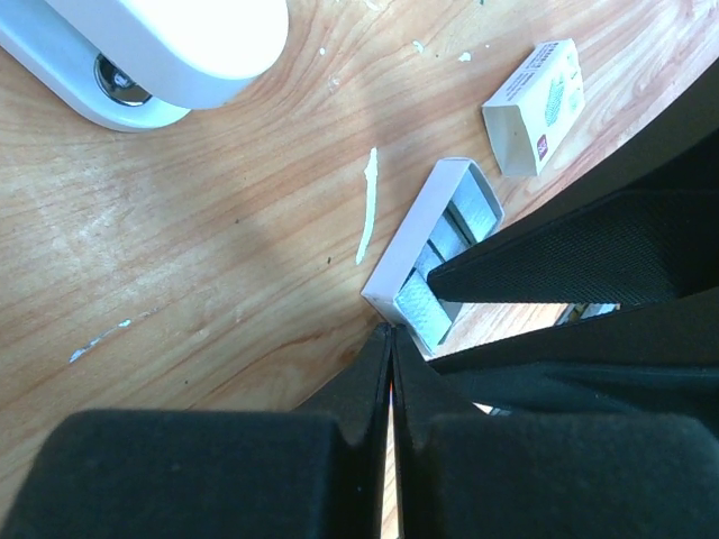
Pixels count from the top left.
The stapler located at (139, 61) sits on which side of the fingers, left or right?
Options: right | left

left

